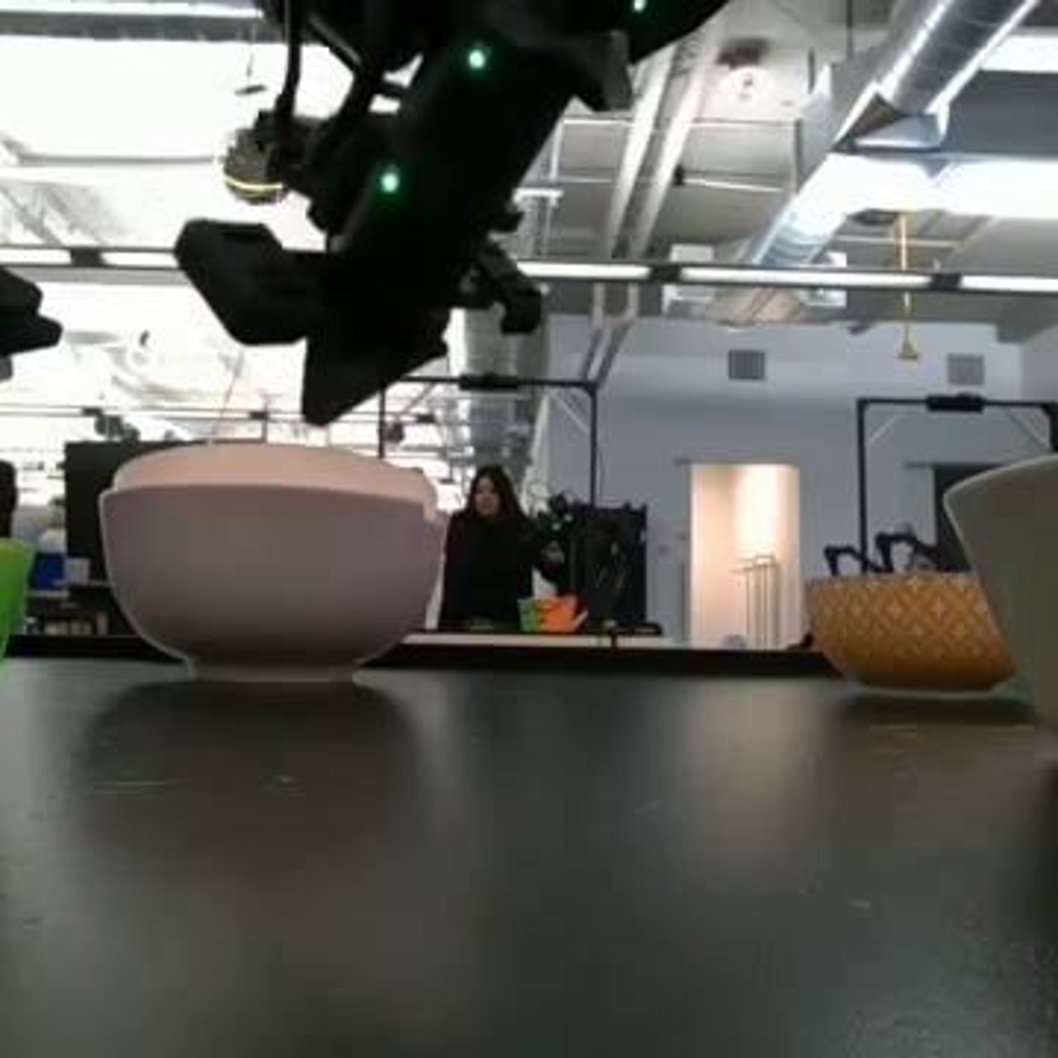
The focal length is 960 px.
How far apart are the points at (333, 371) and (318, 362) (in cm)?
1.3
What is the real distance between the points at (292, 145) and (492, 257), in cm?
10.8
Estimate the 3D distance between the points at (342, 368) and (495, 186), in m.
0.109
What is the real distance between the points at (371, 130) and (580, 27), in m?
0.093
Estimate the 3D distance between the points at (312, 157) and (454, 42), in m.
0.082
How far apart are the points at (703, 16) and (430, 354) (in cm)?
18.4
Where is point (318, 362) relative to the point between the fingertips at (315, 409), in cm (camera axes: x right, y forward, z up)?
0.8, -3.0, 1.8
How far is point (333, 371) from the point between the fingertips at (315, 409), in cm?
4.3
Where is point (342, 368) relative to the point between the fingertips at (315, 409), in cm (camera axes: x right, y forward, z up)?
2.2, -4.6, 1.3
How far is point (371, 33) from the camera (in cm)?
37.0
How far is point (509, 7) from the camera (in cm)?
34.1
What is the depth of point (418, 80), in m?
0.367
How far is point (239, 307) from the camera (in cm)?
35.1
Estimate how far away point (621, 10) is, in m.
0.372
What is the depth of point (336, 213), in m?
0.405
